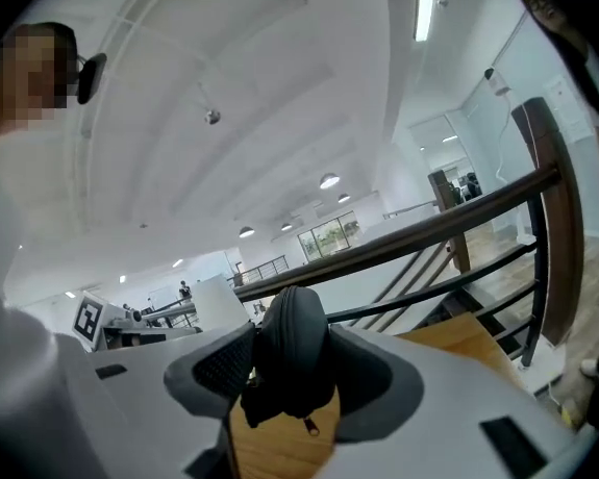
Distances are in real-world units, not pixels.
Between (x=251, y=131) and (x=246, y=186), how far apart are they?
206.6cm

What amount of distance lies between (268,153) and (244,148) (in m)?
0.685

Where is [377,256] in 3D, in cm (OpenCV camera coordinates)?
(24.5, 5.2, 46.3)

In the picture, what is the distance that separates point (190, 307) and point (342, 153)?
5.420 metres

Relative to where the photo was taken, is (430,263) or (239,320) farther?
(430,263)

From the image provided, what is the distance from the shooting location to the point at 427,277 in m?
1.530

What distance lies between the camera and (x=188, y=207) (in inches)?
165.54

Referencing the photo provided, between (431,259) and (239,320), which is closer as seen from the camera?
(239,320)

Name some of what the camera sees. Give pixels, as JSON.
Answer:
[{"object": "black glasses case", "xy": [293, 343]}]

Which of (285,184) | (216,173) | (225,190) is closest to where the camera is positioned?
(216,173)

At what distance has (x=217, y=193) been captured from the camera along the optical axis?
4356mm

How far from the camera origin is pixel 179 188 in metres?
3.390

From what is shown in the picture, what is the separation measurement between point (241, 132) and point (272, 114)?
716mm

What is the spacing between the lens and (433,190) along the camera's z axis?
1.456 m

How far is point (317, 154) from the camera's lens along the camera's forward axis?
172.60 inches

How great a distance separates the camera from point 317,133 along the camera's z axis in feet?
11.603

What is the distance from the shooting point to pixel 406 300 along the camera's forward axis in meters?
0.453

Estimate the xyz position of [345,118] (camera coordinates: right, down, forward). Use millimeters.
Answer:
(1114, -2926, 3229)
